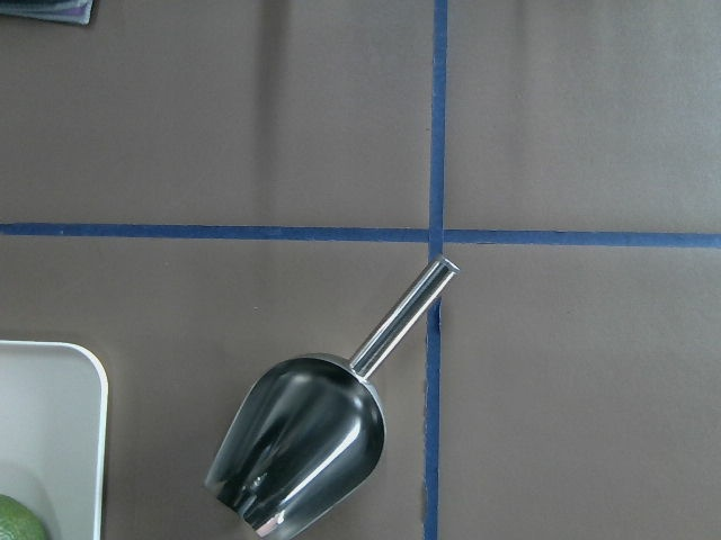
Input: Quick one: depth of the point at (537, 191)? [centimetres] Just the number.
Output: 38.3
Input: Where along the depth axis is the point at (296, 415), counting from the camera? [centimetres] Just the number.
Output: 35.0
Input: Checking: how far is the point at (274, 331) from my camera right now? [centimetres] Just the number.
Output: 39.1
